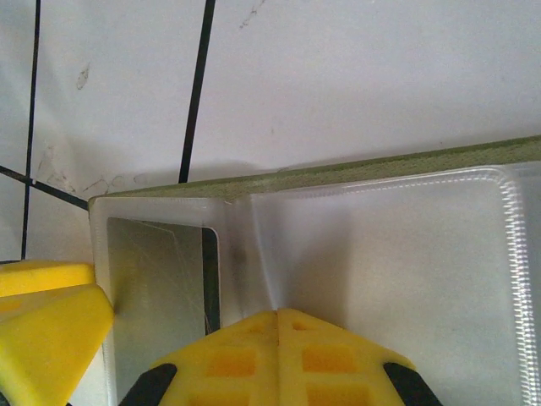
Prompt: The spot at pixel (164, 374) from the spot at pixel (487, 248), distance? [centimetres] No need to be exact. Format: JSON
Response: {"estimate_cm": 7}

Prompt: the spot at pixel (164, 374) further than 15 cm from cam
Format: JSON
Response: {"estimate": false}

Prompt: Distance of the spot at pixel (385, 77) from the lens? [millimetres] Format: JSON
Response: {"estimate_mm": 80}

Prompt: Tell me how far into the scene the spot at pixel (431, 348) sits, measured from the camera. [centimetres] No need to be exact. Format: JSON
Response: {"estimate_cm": 8}

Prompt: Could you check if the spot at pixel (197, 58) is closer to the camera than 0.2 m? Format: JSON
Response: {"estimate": true}

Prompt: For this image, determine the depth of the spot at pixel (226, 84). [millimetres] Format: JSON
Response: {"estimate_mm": 103}

